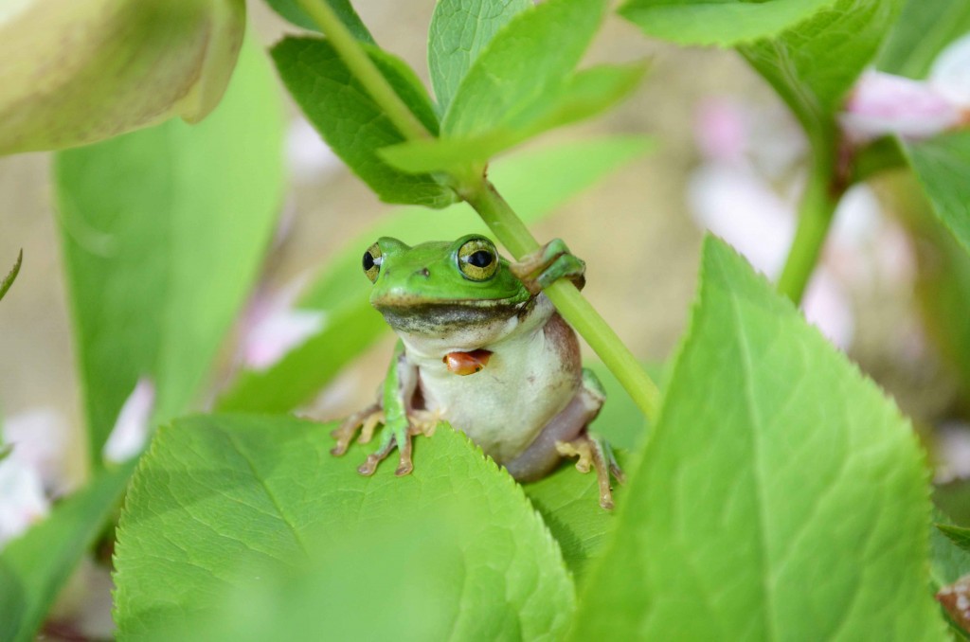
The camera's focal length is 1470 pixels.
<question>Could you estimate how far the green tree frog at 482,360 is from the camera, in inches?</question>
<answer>6.1</answer>
